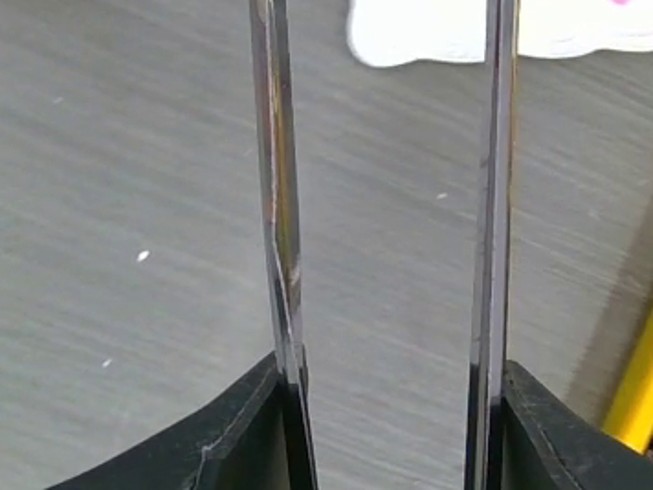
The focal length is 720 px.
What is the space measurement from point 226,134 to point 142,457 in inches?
13.45

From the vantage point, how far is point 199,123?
41.9cm

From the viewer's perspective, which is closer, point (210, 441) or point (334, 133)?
point (210, 441)

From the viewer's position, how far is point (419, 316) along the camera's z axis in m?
0.419

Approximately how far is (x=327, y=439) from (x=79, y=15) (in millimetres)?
274

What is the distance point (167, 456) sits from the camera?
0.299ft

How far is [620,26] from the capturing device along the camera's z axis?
419 mm

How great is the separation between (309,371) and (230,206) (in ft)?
0.341

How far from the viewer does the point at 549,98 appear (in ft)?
1.418

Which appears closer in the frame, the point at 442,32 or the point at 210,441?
the point at 210,441

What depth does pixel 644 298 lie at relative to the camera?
0.428 m

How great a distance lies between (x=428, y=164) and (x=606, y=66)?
13.0cm

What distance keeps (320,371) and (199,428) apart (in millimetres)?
316

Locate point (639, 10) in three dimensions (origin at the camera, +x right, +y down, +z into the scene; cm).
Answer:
(18.7, -14.1, 41.9)

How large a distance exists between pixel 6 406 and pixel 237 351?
0.413 ft

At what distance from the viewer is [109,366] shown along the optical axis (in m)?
0.407

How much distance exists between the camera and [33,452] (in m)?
0.402

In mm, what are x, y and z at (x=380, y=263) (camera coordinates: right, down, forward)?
(32, 11, 420)

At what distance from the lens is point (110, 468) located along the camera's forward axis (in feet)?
0.288

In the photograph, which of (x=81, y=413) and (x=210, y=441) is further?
(x=81, y=413)

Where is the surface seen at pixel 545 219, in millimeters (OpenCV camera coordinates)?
(133, -16, 427)
